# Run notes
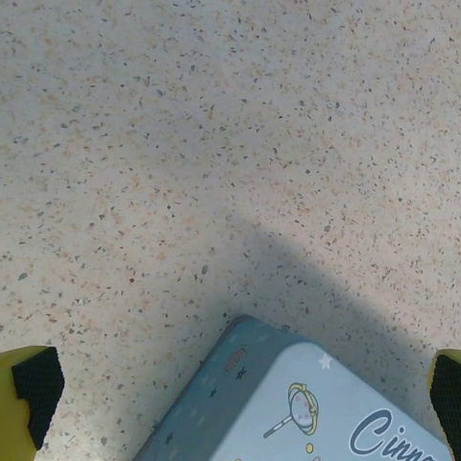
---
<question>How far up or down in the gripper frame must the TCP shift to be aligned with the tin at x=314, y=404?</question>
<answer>62 mm down.</answer>
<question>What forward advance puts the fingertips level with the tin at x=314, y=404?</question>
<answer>37 mm.</answer>
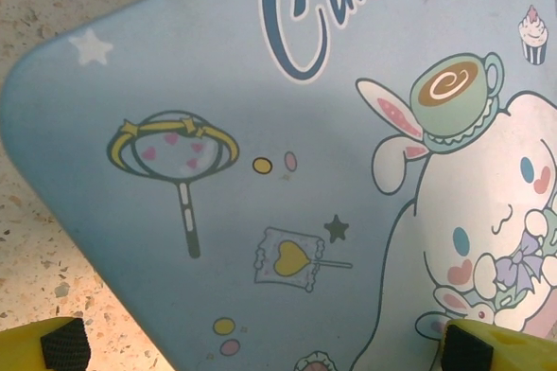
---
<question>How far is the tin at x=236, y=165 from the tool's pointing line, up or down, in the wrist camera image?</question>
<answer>44 mm up.</answer>
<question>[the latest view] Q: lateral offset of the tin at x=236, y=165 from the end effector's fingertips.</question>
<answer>5 mm to the left.</answer>
